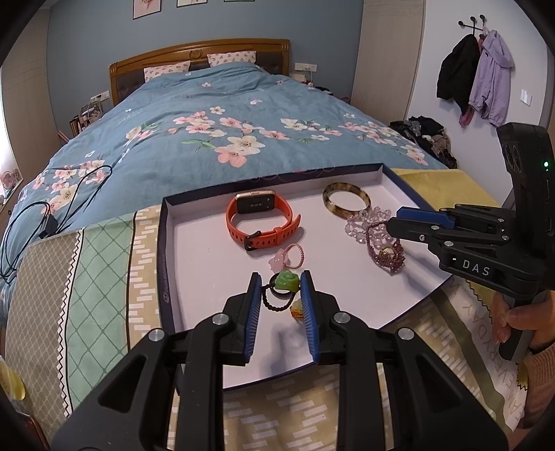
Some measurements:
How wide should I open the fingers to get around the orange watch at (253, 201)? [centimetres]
about 7 centimetres
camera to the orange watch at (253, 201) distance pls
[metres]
about 0.22 metres
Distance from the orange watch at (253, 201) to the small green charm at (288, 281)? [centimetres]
about 12 centimetres
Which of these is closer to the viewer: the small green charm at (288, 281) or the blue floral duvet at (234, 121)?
the small green charm
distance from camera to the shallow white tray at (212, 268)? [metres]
about 0.18 metres
